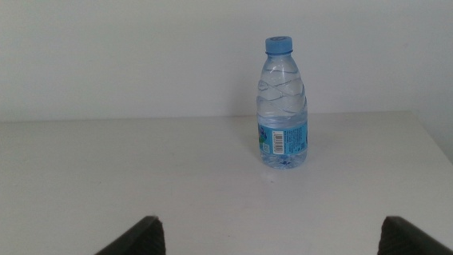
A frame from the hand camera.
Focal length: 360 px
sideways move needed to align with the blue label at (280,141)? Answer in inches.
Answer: Roughly 1.1 in to the right.
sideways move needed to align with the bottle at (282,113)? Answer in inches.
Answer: Roughly 1.1 in to the right.
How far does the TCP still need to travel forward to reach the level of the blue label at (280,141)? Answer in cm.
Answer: About 33.9 cm, forward only.
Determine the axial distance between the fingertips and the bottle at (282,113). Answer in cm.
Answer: About 33.9 cm along the axis.
